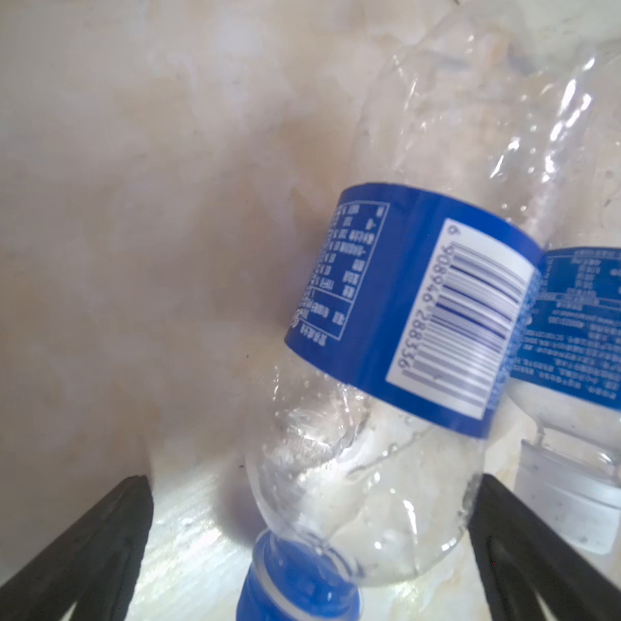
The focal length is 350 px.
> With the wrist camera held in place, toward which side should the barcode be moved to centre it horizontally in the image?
left
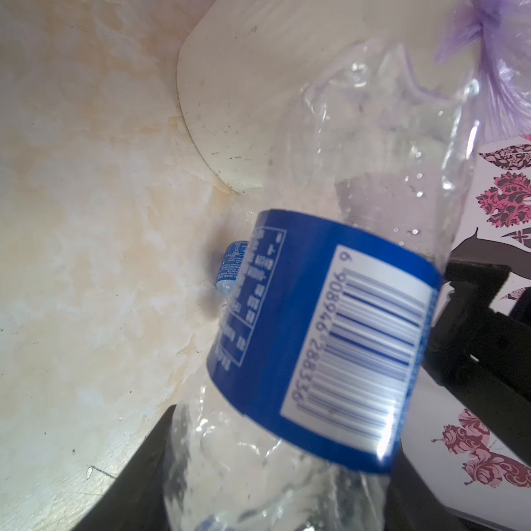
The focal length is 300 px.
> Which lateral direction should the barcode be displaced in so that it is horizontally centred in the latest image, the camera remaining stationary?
left
